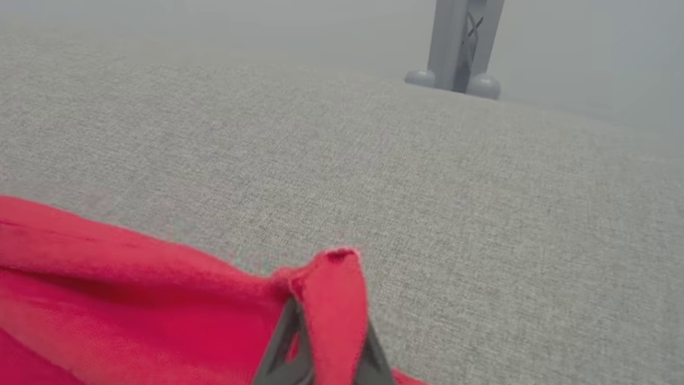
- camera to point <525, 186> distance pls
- 8.8 inches
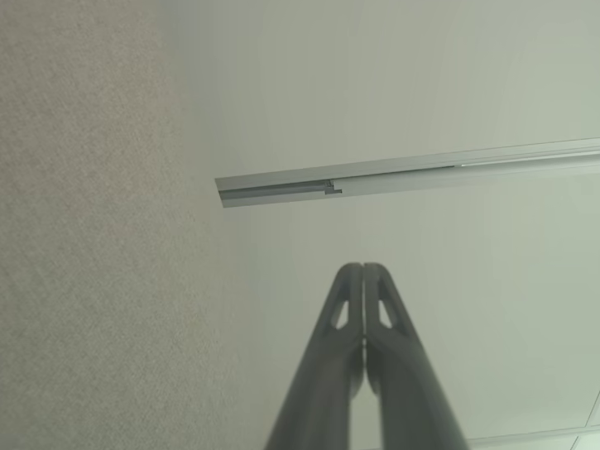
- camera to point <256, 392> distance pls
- 20.2 inches
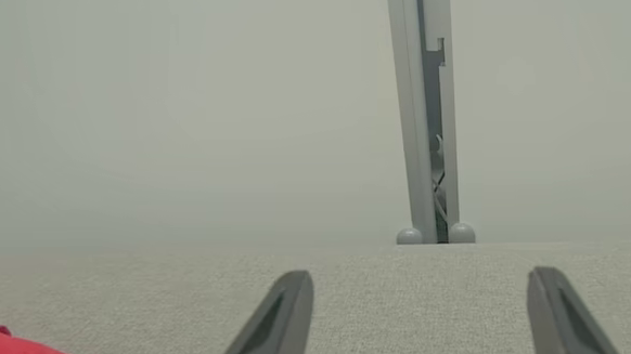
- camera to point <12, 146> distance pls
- 35.8 inches
